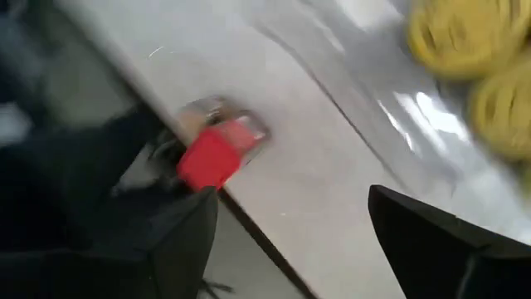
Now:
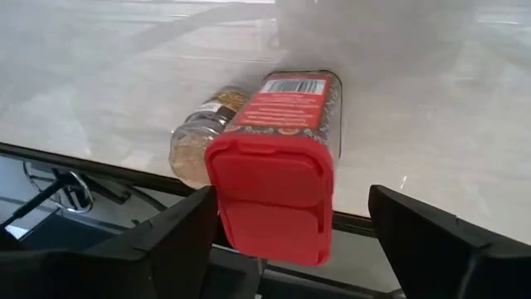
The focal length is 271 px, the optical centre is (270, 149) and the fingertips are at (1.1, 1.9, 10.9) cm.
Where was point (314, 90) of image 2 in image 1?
[254, 134]
